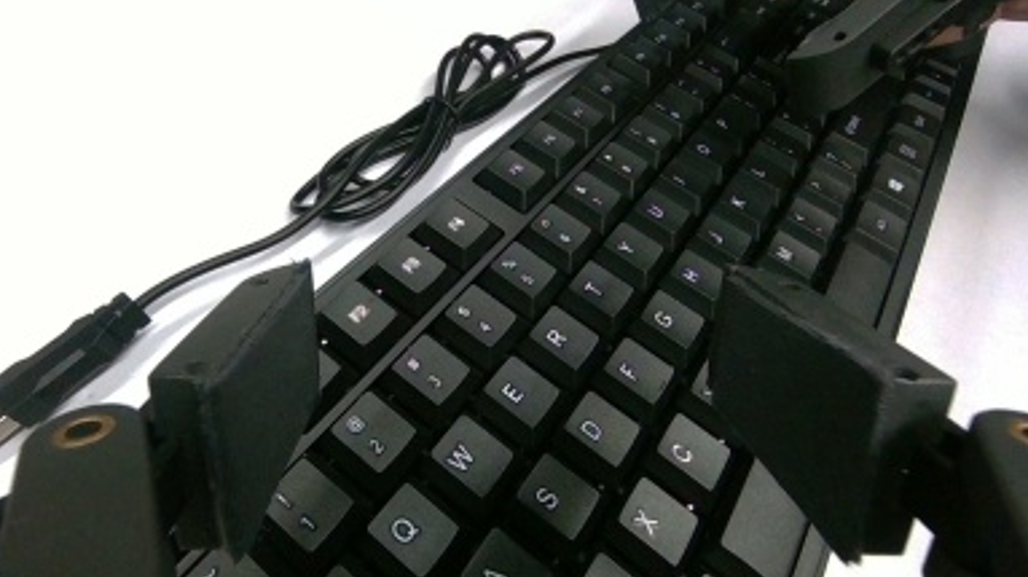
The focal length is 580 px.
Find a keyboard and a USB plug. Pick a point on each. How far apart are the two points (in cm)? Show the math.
Keyboard: pixel (522, 457), depth ≈ 12.7 cm
USB plug: pixel (38, 382), depth ≈ 13.2 cm
Offset across the image ≈ 11.1 cm
Depth offset = 13.2 - 12.7 = 0.5 cm
Distance = √(offset across the image² + depth offset²) = √(11.1² + 0.5²) = 11.1 cm
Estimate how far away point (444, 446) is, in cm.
12.3
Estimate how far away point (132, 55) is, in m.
0.22
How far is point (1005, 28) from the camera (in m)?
0.32
